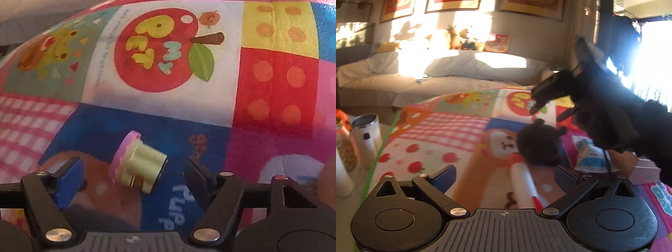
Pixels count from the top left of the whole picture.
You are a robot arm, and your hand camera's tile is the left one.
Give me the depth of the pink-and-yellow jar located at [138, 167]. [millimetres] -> 207
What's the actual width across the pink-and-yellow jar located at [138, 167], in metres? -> 0.043
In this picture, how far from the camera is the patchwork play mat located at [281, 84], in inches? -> 9.6
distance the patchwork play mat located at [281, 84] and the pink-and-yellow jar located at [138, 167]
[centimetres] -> 18.1
